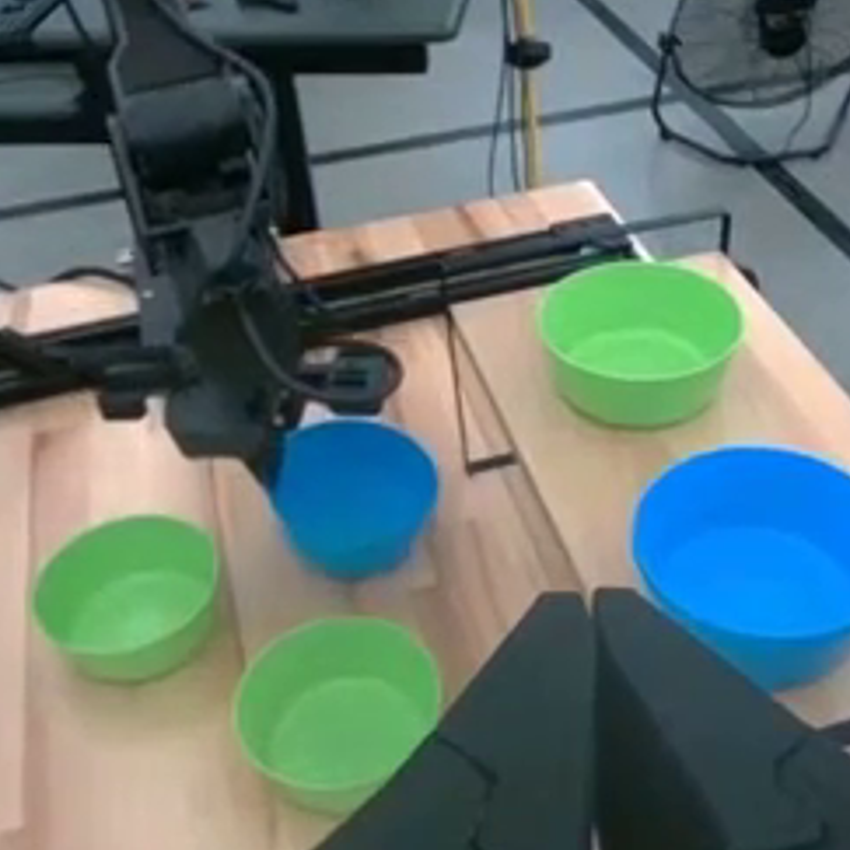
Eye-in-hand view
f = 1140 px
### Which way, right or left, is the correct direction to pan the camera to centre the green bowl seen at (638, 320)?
right

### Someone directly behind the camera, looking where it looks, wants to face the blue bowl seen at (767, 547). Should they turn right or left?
right

